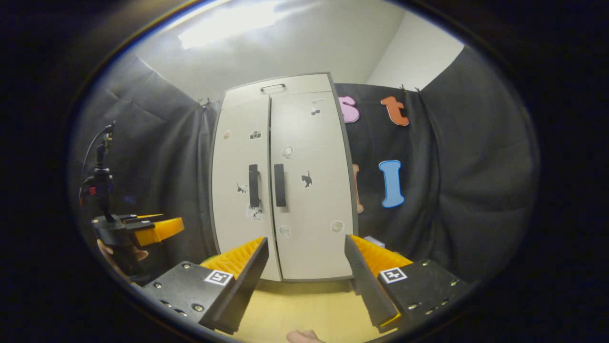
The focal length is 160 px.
estimated depth of the spot at pixel column 382, row 75 (m)	1.464
more remote of the spot at pixel column 352, row 135 and the spot at pixel column 330, row 172	spot at pixel column 352, row 135
depth of the spot at pixel column 420, row 213 (m)	0.773
